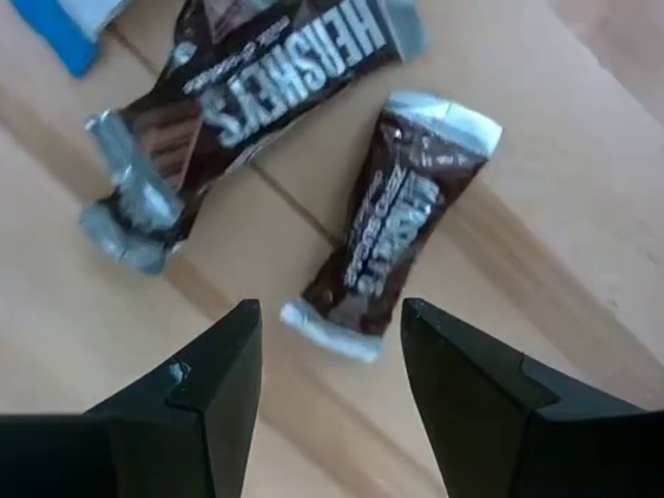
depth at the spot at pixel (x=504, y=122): 5.1 in
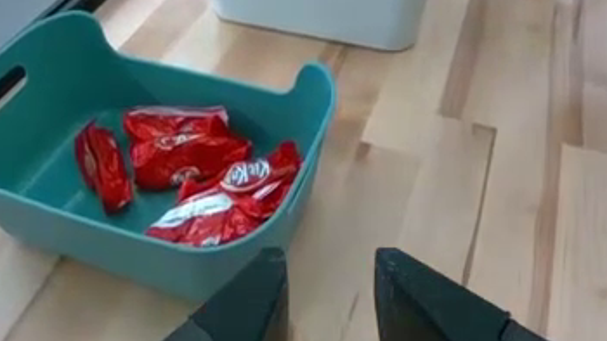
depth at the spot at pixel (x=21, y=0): 82.7 in
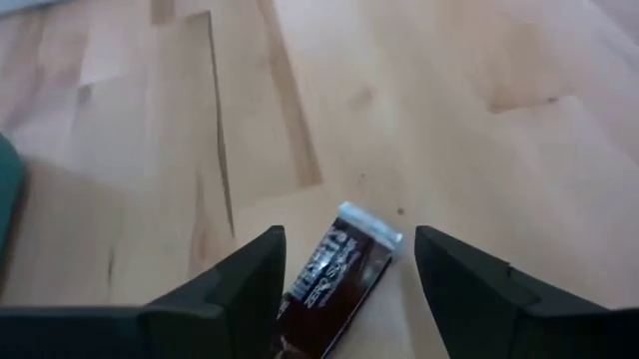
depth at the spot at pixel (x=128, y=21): 8.9 in
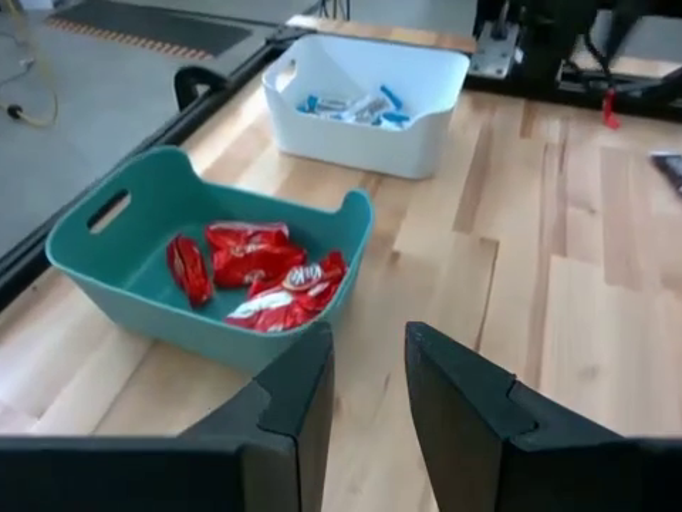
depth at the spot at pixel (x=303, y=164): 19.5 in
